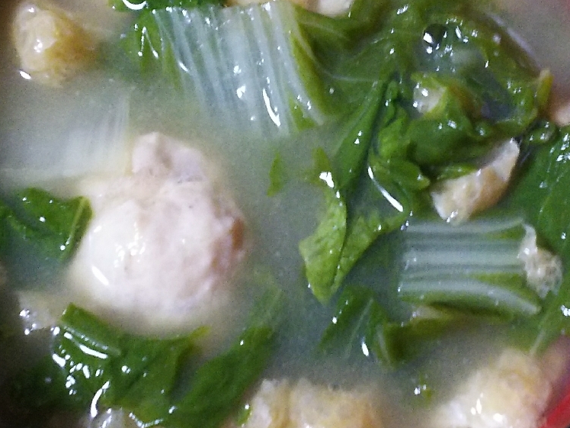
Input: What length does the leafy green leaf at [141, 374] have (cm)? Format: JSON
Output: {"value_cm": 3.3}
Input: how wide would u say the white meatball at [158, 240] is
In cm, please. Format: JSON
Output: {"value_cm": 2.6}
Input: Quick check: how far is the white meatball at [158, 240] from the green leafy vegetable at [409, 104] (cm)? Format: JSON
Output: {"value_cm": 4.1}
